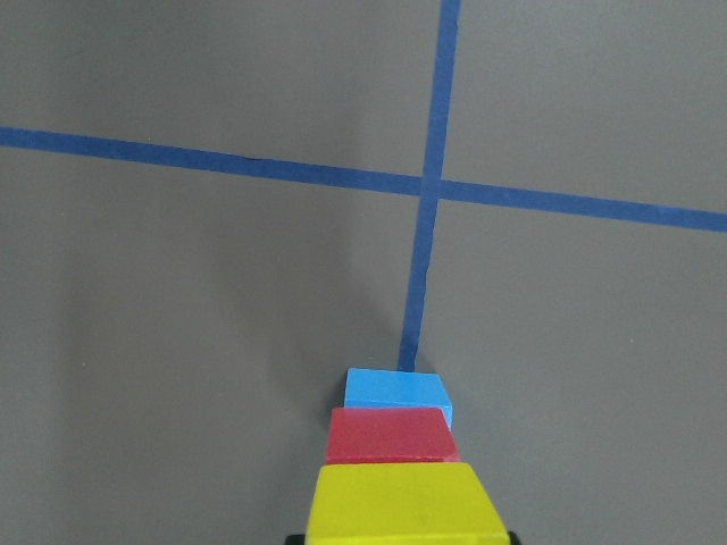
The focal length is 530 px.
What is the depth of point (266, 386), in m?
0.29
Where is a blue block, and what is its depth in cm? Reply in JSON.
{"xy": [372, 388], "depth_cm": 26.3}
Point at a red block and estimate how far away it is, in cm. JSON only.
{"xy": [367, 436], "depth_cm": 20.7}
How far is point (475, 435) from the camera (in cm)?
29.5
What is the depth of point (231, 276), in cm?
28.3
